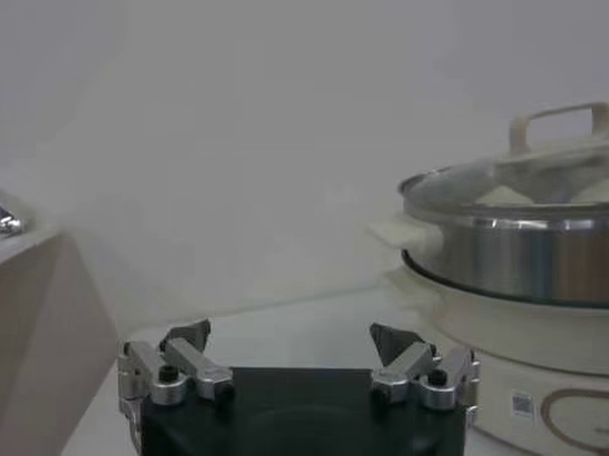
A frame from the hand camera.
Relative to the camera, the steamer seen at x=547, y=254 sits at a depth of 29.3 cm.
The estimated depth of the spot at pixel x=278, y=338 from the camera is 59.6 cm.
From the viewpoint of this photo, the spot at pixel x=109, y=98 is 61.3 cm away.
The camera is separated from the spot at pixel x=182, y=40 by 60.7 cm.
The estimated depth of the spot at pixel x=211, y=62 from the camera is 62.0 cm.
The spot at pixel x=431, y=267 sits 37.5 cm from the camera.
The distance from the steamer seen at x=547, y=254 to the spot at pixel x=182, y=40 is 56.1 cm.
